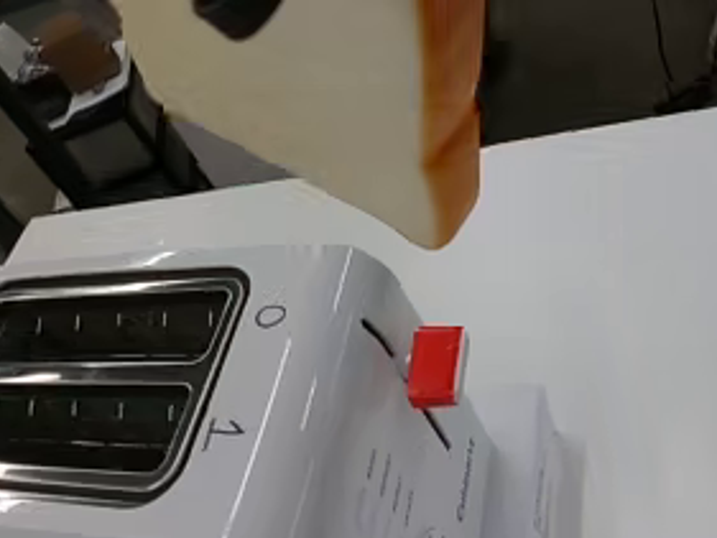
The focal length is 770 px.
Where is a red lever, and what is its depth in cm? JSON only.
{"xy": [435, 368], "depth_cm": 30.8}
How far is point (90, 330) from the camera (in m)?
0.37
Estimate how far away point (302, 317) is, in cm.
29.8
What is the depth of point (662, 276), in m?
0.53
